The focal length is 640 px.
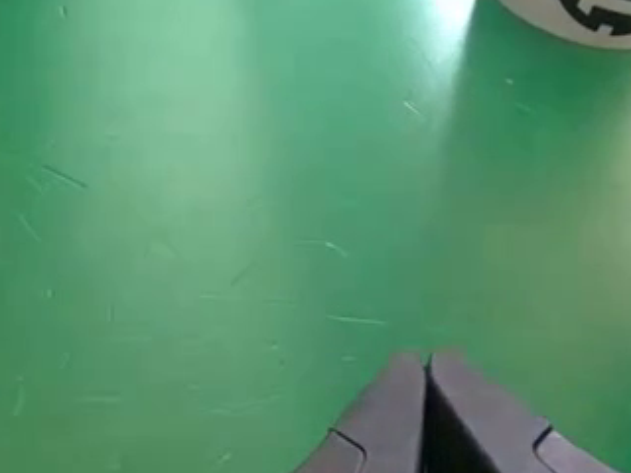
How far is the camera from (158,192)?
22.2cm

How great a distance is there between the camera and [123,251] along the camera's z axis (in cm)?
20.4

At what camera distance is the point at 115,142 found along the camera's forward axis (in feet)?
0.772

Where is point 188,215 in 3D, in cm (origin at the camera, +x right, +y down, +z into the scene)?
(-4.1, -0.7, 21.7)

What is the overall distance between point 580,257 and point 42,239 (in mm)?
182

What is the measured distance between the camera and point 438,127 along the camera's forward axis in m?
0.267

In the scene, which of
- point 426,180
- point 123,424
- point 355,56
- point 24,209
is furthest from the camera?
point 355,56

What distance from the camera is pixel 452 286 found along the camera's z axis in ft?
0.690

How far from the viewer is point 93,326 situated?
0.185 m

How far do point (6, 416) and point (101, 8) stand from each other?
0.634 feet

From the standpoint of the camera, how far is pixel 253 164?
0.238 meters

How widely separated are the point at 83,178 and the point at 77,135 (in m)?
0.022

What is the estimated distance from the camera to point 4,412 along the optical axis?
16.5 cm

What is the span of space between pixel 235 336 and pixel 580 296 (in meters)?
0.118

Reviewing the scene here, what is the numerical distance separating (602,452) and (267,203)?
0.435ft

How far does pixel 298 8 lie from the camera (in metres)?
0.315

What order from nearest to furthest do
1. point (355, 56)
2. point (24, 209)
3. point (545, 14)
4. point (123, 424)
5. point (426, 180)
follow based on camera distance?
point (123, 424)
point (24, 209)
point (426, 180)
point (355, 56)
point (545, 14)

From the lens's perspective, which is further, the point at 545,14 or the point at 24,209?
the point at 545,14

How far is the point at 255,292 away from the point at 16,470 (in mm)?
79

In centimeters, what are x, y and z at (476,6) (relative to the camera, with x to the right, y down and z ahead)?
(8.7, -12.3, 34.2)

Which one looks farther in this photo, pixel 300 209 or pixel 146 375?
pixel 300 209

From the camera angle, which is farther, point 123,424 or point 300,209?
point 300,209

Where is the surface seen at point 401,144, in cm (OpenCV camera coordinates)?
(3.5, -3.6, 25.6)
